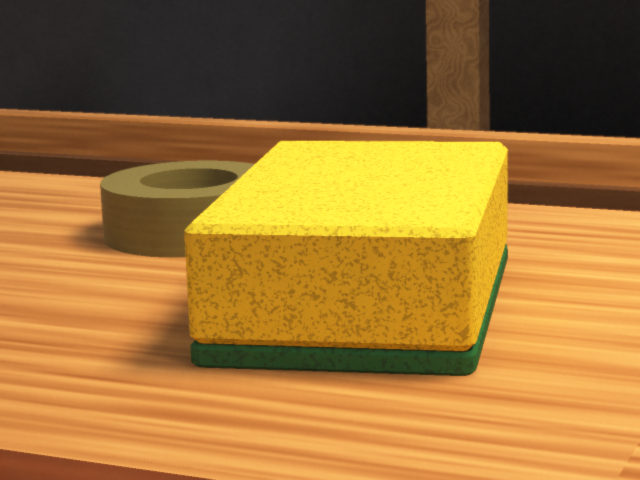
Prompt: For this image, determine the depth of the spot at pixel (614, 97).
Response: 139.3 inches

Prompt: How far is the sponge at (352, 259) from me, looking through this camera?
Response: 15.1 inches

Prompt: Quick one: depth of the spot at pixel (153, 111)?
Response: 161.0 inches

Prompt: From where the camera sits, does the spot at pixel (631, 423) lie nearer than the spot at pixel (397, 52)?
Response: yes

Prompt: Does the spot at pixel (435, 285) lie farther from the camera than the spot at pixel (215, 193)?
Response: no

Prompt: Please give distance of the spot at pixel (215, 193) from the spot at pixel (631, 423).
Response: 7.4 inches

